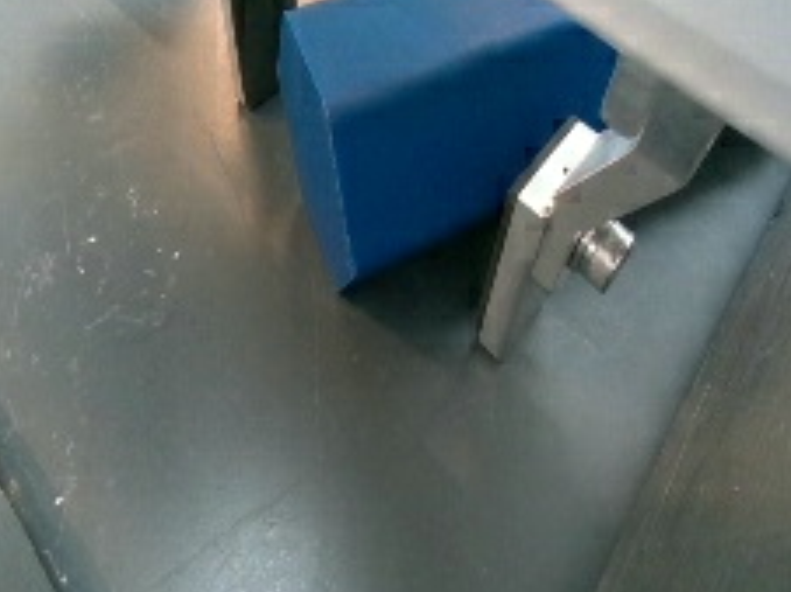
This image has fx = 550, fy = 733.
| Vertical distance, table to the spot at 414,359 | 0 inches |
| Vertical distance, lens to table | 4 inches |
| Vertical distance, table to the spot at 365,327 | 0 inches |
